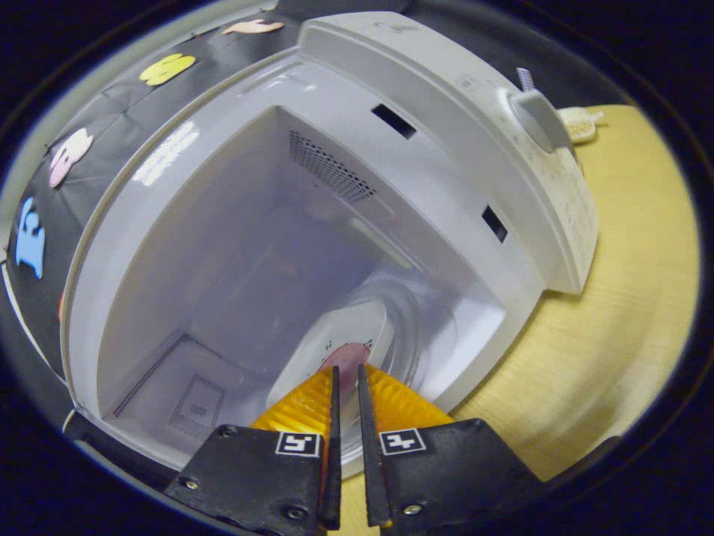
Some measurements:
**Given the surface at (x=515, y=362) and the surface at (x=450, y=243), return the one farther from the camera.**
The surface at (x=515, y=362).

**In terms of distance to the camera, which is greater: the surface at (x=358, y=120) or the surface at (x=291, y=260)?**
The surface at (x=291, y=260).

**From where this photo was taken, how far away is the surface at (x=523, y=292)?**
13.0 cm.

